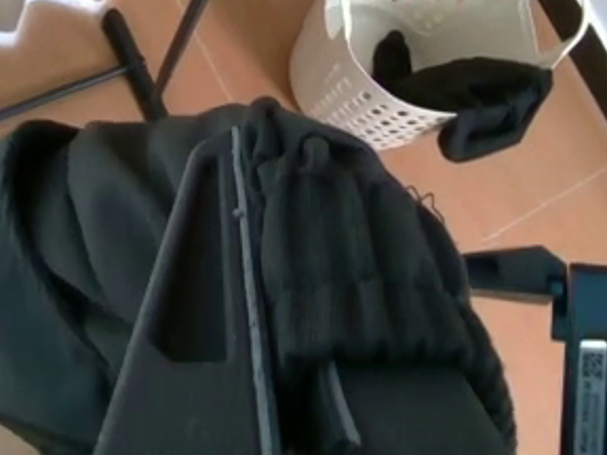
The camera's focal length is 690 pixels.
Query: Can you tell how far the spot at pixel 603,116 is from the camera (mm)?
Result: The spot at pixel 603,116 sits about 1607 millimetres away.
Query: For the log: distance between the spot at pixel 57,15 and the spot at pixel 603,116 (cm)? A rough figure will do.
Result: That's roughly 119 centimetres.
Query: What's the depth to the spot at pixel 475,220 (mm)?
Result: Maybe 1448 millimetres.
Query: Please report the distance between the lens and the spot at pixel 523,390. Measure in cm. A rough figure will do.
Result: Estimated at 142 centimetres.
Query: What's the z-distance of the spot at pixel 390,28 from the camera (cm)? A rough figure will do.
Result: It's roughly 141 centimetres from the lens.
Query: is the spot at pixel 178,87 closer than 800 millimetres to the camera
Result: No.
